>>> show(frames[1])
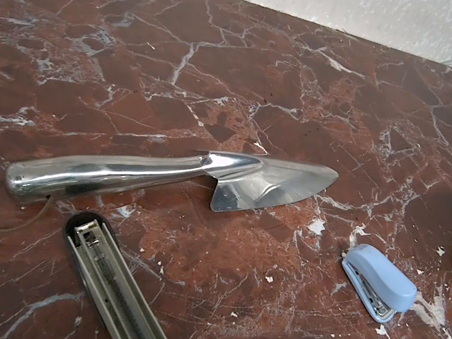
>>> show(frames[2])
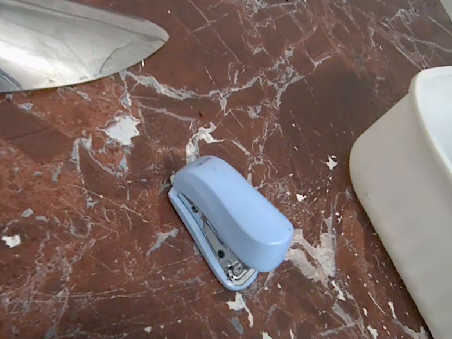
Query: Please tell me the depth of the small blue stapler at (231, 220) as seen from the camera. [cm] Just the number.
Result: 17.2
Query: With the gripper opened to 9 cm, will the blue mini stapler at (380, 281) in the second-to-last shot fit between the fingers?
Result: Yep
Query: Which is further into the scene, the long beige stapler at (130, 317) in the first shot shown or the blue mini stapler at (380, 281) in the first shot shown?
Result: blue mini stapler
